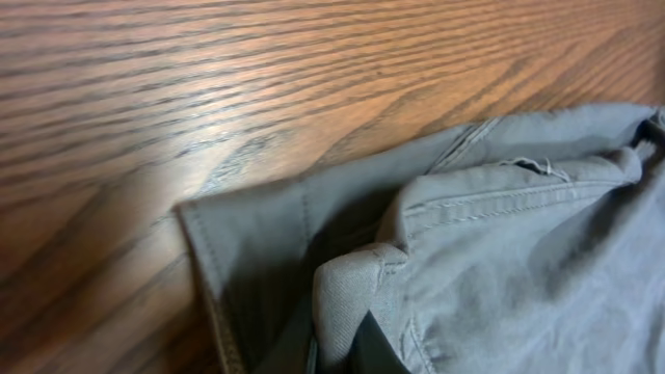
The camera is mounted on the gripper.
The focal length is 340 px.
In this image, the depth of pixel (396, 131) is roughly 159 mm.
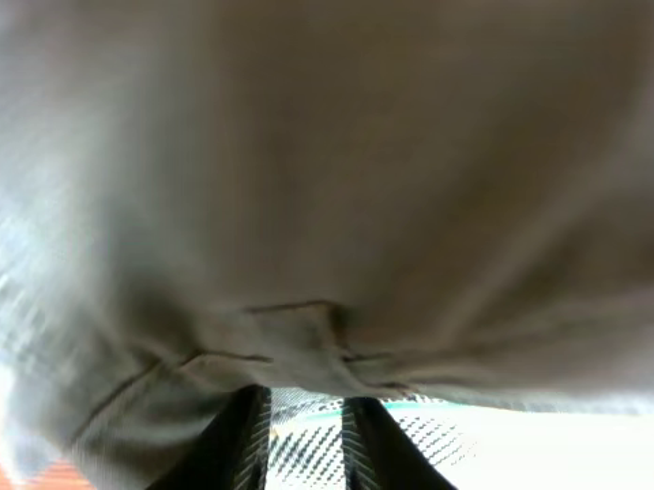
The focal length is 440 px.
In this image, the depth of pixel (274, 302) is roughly 85 mm.
